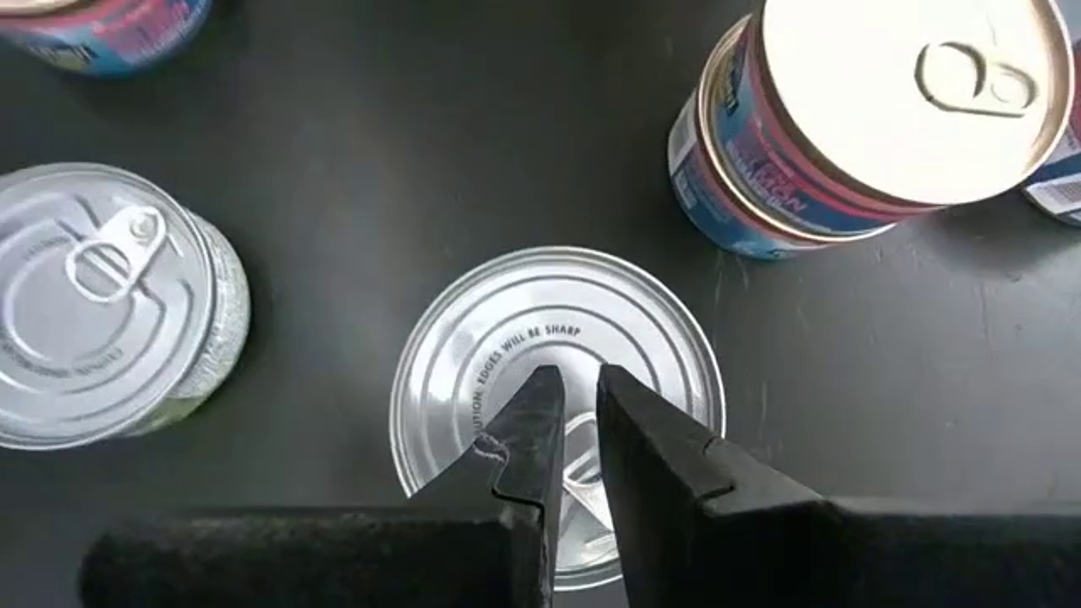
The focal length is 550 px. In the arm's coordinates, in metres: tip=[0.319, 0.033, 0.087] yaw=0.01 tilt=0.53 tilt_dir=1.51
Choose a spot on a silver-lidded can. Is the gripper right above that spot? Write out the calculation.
Silver-lidded can: at (125, 304)
Spot straight below the gripper: (557, 393)
Offset right in the picture ≈ -0.137 m
Offset up in the picture ≈ 0.026 m
Picture right, in the arm's axes = (cos(yaw), sin(yaw)) = (cos(0.01), sin(0.01)) = (1.000, 0.010)
Picture up, in the arm's axes = (-sin(yaw), cos(yaw)) = (-0.010, 1.000)
Move = offset right × picture right + offset up × picture up = -0.137 × (1.000, 0.010) + 0.026 × (-0.010, 1.000) = (-0.137, 0.025) m
Goal = tip + move = (0.319, 0.033) + (-0.137, 0.025) = (0.182, 0.058) m
Distance to move = √((-0.137)² + 0.025²) = 0.139 m
Lined up (within 0.02 m)? 0.139 ≥ 0.02, so no
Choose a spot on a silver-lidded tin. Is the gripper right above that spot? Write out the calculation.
Silver-lidded tin: at (561, 306)
Spot straight below the gripper: (557, 393)
Offset right in the picture ≈ -0.003 m
Offset up in the picture ≈ 0.023 m
Picture right, in the arm's axes = (cos(yaw), sin(yaw)) = (cos(0.01), sin(0.01)) = (1.000, 0.010)
Picture up, in the arm's axes = (-sin(yaw), cos(yaw)) = (-0.010, 1.000)
Move = offset right × picture right + offset up × picture up = -0.003 × (1.000, 0.010) + 0.023 × (-0.010, 1.000) = (-0.003, 0.023) m
Goal = tip + move = (0.319, 0.033) + (-0.003, 0.023) = (0.316, 0.056) m
Distance to move = √((-0.003)² + 0.023²) = 0.023 m
Lined up (within 0.02 m)? 0.023 ≥ 0.02, so no
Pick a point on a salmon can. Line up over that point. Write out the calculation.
Salmon can: at (890, 119)
Spot straight below the gripper: (557, 393)
Offset right in the picture ≈ 0.086 m
Offset up in the picture ≈ 0.073 m
Picture right, in the arm's axes = (cos(yaw), sin(yaw)) = (cos(0.01), sin(0.01)) = (1.000, 0.010)
Picture up, in the arm's axes = (-sin(yaw), cos(yaw)) = (-0.010, 1.000)
Move = offset right × picture right + offset up × picture up = 0.086 × (1.000, 0.010) + 0.073 × (-0.010, 1.000) = (0.085, 0.074) m
Goal = tip + move = (0.319, 0.033) + (0.085, 0.074) = (0.404, 0.107) m
Distance to move = √(0.085² + 0.074²) = 0.113 m
Already lined up (within 0.02 m)? 0.113 ≥ 0.02, so no
